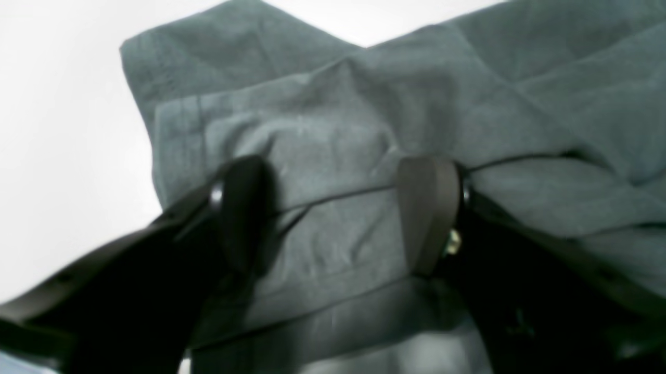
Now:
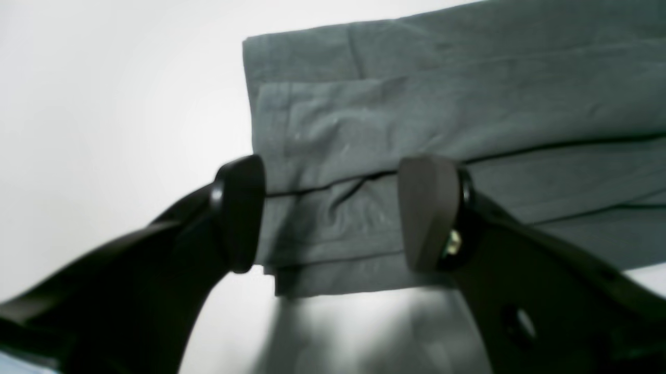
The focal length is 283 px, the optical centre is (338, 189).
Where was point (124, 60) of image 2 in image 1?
out of view
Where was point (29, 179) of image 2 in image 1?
out of view
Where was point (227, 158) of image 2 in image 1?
[51, 184]
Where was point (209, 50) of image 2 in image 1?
[29, 42]
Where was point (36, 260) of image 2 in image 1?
out of view
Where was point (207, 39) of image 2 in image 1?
[27, 29]
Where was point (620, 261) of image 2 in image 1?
hidden
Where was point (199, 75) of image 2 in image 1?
[14, 77]
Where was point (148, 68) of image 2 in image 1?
out of view
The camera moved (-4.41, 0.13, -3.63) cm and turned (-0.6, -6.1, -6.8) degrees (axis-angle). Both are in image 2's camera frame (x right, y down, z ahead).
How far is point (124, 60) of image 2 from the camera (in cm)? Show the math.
Same point in image 1: out of view, so can't triangulate
Depth ≈ 20.0 cm
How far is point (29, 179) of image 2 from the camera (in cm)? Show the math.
Same point in image 1: out of view, so can't triangulate
Depth ≈ 19.1 cm
